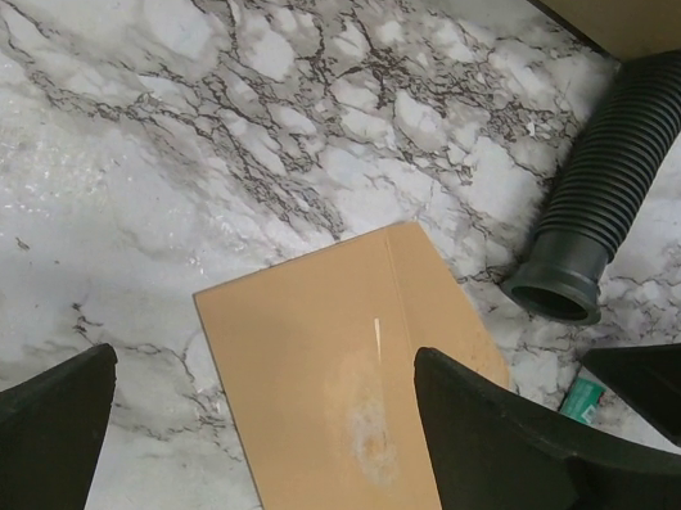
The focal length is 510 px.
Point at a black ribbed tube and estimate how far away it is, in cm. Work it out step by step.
Pixel: (626, 140)
Edges: (569, 158), (645, 196)
Size in the image = √((645 - 569)² + (196 - 158)²) = 85 px
Actual size ≈ 4.7 cm
Distance = focal length · actual size / size in the image = 510 · 4.7 / 85 = 28.2 cm
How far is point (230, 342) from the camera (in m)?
0.248
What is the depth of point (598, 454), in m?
0.072
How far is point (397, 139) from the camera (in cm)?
27.1
